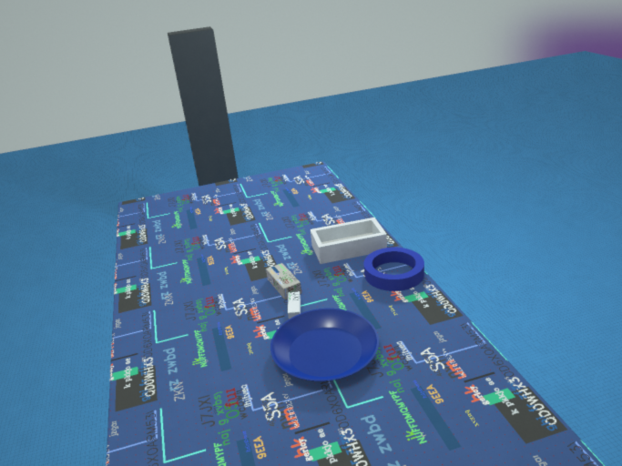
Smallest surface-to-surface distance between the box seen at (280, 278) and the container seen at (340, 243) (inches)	2.8
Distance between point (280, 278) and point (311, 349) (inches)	6.8
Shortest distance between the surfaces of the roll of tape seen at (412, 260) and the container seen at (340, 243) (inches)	1.1
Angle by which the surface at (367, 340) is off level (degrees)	35
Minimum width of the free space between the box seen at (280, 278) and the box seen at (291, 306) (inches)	0.3
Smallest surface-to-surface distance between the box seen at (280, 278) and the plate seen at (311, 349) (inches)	2.8
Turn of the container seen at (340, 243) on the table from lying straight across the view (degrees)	13
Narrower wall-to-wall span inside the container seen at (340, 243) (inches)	2.2
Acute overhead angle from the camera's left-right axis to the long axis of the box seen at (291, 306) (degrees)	89
